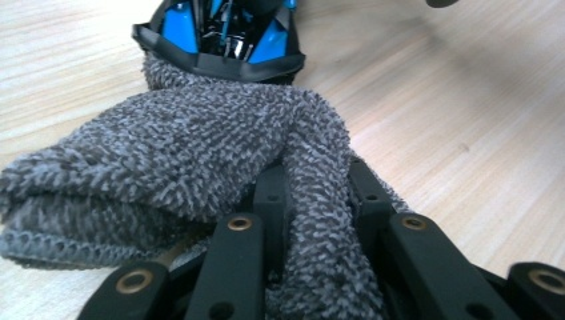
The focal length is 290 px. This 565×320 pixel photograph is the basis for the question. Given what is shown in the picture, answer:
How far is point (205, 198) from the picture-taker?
7.8 centimetres

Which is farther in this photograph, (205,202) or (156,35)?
(156,35)

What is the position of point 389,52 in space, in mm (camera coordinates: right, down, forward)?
(69, -69, 185)

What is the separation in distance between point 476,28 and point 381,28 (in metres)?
0.08

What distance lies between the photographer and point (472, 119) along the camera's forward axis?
172 millimetres

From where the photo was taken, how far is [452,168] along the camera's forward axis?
15.3 cm

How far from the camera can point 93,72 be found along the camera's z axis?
0.14 metres

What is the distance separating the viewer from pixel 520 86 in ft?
0.64

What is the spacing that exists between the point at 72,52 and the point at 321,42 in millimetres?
135

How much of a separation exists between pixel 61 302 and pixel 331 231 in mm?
96

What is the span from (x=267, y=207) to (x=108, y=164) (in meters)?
0.04

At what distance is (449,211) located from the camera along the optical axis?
14.1 cm

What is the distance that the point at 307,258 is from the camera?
0.226ft

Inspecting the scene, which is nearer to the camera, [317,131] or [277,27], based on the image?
[317,131]

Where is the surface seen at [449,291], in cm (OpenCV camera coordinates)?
(2.9, 2.3, 5.0)

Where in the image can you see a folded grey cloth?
(200, 154)

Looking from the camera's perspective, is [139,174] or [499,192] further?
[499,192]

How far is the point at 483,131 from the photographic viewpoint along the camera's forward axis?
0.17 meters
